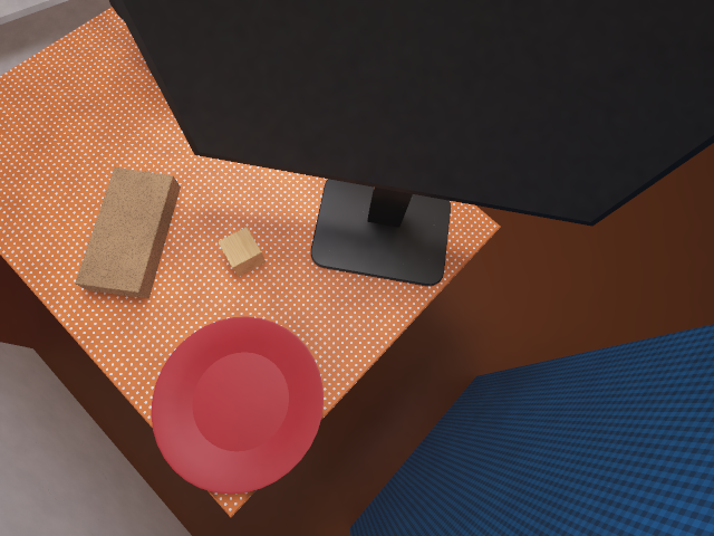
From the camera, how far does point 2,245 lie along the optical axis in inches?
27.10

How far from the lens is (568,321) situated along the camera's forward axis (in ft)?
5.207

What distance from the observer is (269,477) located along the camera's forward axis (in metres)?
0.595

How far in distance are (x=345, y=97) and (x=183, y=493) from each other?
135.1 centimetres

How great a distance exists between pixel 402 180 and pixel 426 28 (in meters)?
0.235

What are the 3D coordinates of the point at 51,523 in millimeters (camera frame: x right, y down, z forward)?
(-611, 511, 877)

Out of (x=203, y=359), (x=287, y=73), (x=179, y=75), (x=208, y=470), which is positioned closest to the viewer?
(x=287, y=73)

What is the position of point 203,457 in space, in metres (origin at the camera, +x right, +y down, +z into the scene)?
(-0.212, 0.261, 0.605)

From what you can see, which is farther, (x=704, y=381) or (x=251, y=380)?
(x=251, y=380)

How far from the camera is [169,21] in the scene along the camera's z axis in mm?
380

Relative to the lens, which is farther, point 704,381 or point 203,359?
point 203,359

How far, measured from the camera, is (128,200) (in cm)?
68.2

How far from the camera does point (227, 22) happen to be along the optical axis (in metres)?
0.371

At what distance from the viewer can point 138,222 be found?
67.2 centimetres

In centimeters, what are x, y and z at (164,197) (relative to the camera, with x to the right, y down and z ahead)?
(-30.2, -11.1, 68.7)

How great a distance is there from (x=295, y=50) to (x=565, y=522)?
0.593 meters

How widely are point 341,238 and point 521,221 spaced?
1.191 metres

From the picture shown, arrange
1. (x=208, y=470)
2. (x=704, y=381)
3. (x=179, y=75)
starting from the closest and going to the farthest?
1. (x=179, y=75)
2. (x=704, y=381)
3. (x=208, y=470)

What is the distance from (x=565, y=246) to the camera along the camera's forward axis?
1.678m

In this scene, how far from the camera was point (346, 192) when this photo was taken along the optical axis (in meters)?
0.743

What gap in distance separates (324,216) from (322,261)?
0.263 feet

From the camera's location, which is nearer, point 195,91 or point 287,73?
point 287,73

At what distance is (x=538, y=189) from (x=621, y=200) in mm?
100
